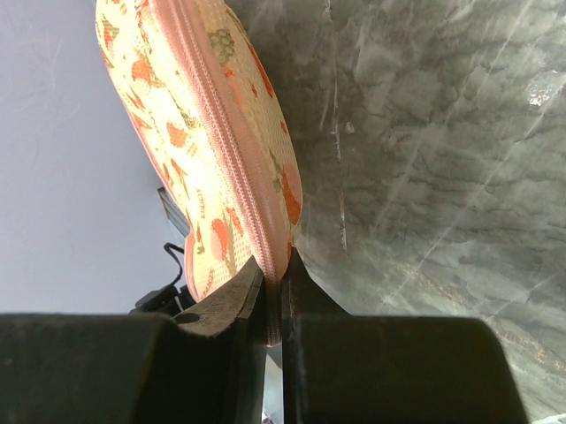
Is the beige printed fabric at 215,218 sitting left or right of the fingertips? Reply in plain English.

Left, no doubt.

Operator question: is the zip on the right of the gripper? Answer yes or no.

No

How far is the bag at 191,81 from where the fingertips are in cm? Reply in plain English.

7.8 centimetres in a straight line.

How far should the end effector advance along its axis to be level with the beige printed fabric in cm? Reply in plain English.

Roughly 4.5 centimetres ahead of the tips.

